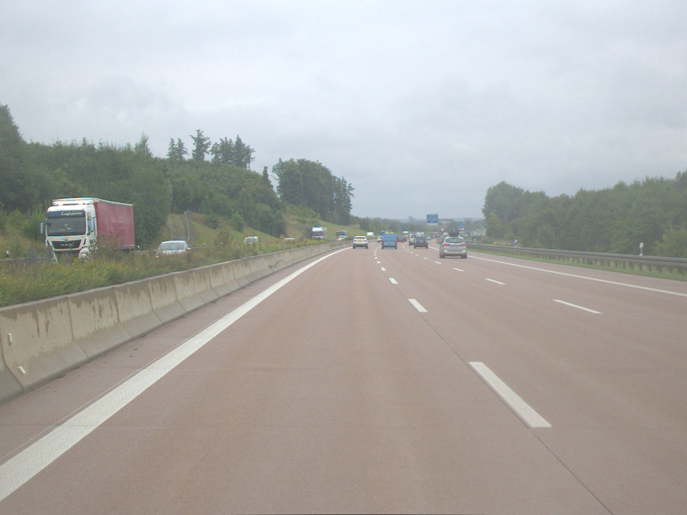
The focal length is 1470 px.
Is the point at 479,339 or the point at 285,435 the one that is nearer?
the point at 285,435

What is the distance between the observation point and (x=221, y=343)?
20364 millimetres

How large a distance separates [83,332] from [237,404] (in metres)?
4.55

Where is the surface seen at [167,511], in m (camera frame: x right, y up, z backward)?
(-0.96, -1.38, -8.07)

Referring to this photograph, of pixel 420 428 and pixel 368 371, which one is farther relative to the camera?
pixel 368 371

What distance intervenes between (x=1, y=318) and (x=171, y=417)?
2264 mm

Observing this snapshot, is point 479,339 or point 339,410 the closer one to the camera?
point 339,410

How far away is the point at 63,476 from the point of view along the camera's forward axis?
366 inches

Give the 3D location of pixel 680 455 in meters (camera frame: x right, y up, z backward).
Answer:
(2.34, -1.37, -10.22)

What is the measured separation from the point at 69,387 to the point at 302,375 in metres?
2.67

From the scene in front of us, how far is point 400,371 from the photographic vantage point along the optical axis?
1640cm

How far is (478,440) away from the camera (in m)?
11.0

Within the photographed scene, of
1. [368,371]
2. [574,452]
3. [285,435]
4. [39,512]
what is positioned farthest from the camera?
[368,371]

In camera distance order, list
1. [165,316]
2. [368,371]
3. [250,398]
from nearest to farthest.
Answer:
[250,398] < [368,371] < [165,316]

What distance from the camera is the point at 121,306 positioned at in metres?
20.1

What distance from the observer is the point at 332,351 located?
19004 millimetres

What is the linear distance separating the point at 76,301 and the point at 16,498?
8712 millimetres

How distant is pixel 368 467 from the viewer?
9.75 m

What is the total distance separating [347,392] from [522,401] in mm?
1815

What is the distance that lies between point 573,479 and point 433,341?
38.1 feet

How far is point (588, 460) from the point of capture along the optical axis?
10129 millimetres

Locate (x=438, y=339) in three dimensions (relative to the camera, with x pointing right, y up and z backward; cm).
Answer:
(139, -119, -2145)

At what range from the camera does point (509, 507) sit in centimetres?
823
